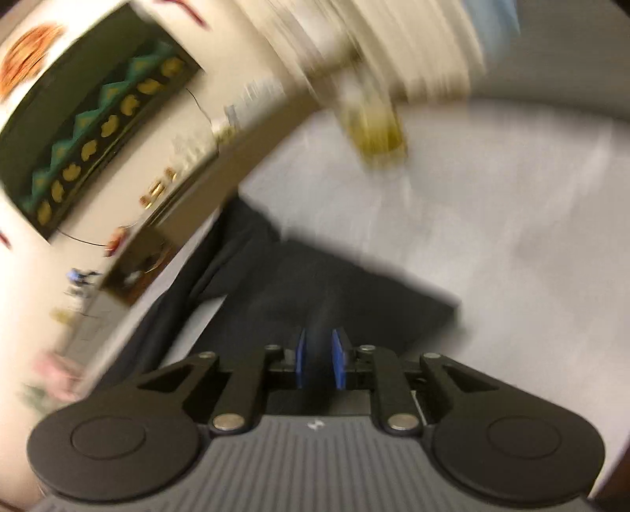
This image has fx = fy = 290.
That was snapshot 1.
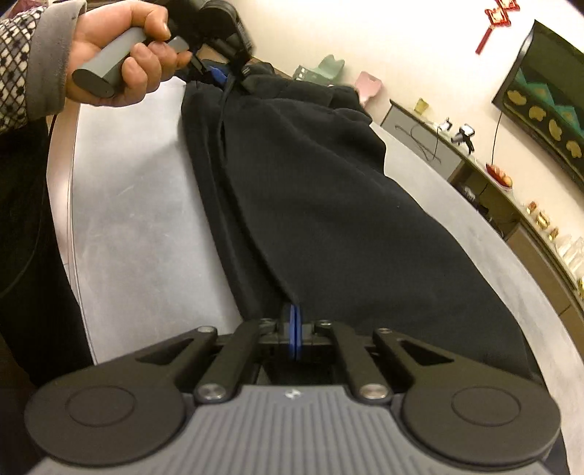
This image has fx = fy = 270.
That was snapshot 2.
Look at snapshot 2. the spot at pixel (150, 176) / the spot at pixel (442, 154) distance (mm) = 1571
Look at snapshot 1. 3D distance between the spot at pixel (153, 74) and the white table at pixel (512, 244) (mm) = 1771
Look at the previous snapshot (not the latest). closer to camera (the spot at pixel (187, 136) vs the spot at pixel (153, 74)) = spot at pixel (153, 74)
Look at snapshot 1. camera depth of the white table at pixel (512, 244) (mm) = 171
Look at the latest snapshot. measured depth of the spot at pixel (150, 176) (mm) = 209
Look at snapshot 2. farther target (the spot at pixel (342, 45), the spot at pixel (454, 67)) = spot at pixel (342, 45)
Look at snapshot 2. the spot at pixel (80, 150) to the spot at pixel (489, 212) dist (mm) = 1858
